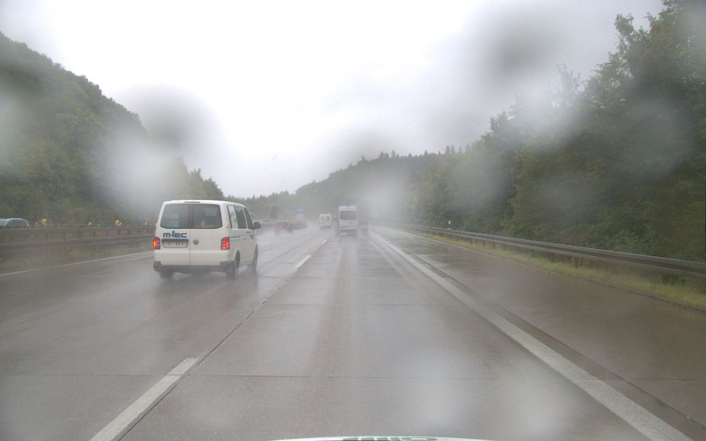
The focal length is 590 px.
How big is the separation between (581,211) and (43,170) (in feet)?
214

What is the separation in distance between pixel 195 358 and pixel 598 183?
18997mm

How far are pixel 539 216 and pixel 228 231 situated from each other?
79.3 feet

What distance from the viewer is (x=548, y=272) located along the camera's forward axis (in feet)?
59.7

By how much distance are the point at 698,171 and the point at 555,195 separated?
9.84 meters

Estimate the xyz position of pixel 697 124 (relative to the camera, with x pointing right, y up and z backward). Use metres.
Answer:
(10.62, 2.78, -18.62)

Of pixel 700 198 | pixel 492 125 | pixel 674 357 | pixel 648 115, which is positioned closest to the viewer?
pixel 674 357

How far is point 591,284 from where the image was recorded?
1489 cm

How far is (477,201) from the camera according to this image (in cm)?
5224

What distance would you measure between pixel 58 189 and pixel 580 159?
2646 inches

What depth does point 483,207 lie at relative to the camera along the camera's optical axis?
48.2 meters

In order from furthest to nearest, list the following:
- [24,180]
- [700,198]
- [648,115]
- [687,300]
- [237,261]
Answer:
[24,180], [648,115], [700,198], [237,261], [687,300]

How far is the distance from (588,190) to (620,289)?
62.5ft

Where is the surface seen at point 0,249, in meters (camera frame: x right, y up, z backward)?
(-10.77, -0.93, -17.86)

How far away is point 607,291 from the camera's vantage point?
46.5 ft

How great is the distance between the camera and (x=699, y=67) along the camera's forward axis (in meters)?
19.8

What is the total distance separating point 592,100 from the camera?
1078 inches

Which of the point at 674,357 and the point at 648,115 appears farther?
the point at 648,115

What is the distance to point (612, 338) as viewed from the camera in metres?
7.57

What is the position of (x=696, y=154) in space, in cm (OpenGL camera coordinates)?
(1091, 192, -1919)

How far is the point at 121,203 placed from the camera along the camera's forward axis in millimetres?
12648

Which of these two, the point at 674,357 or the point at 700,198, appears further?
the point at 700,198
